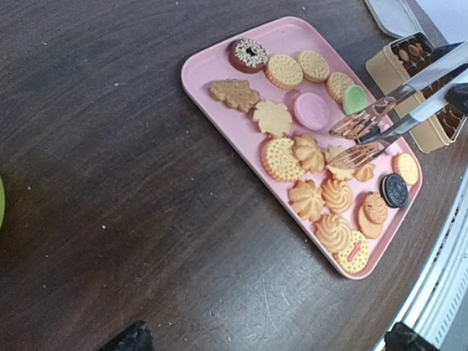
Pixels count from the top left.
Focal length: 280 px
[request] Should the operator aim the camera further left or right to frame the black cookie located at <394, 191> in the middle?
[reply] Right.
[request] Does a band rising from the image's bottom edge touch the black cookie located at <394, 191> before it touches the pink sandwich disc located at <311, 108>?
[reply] Yes.
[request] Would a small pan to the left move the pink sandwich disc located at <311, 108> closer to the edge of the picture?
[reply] Yes.
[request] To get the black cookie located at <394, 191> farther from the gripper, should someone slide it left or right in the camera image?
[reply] Right.
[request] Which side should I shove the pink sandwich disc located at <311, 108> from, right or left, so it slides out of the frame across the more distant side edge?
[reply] Right.
